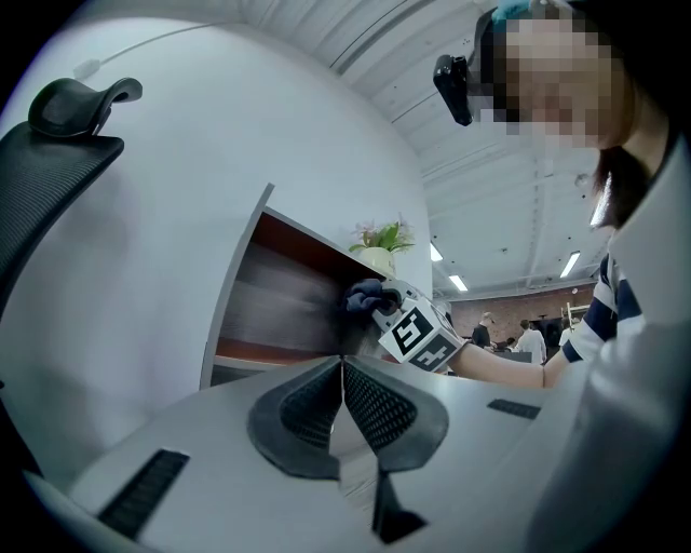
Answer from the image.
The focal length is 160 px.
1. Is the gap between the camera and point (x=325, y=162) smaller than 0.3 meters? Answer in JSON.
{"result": false}
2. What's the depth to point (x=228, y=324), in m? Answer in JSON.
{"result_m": 0.269}
